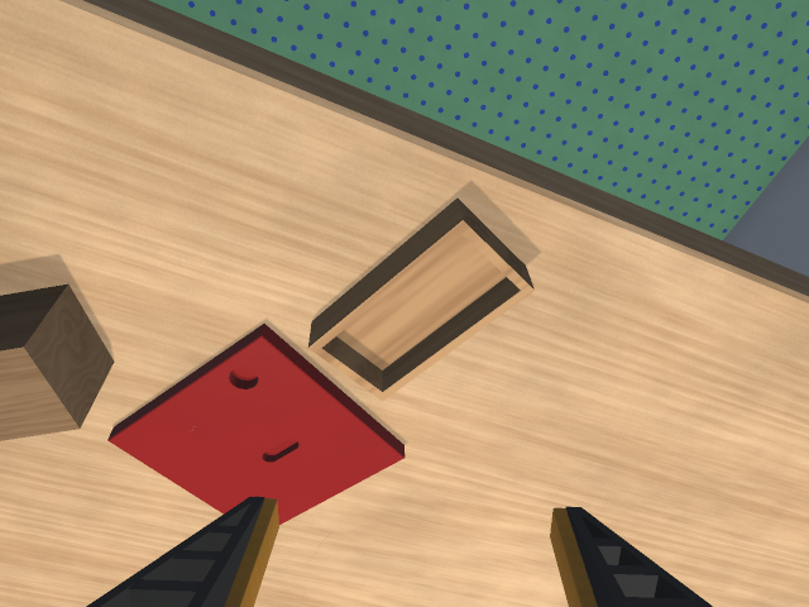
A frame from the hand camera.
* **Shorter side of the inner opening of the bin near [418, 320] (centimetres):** 3.3 centimetres
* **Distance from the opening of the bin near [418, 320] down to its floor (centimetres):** 1.3 centimetres
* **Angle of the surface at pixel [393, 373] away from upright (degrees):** 1°
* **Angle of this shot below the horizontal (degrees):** 54°
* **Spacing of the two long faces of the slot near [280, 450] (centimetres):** 0.7 centimetres
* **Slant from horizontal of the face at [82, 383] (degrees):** 90°
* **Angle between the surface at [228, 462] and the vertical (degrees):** 90°
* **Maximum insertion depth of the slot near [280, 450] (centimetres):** 0.4 centimetres
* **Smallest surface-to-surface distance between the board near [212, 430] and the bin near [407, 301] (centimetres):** 1.5 centimetres
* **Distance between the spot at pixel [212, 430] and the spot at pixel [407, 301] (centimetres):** 10.7 centimetres
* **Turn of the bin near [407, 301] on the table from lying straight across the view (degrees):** 44°
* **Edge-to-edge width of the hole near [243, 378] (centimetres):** 1.2 centimetres
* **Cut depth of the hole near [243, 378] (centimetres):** 0.5 centimetres
